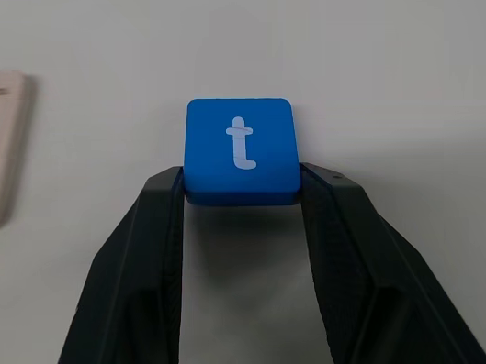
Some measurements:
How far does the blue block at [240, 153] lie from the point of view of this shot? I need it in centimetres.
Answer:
Approximately 9.8 cm.
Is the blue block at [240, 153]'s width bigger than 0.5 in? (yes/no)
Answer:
Yes.
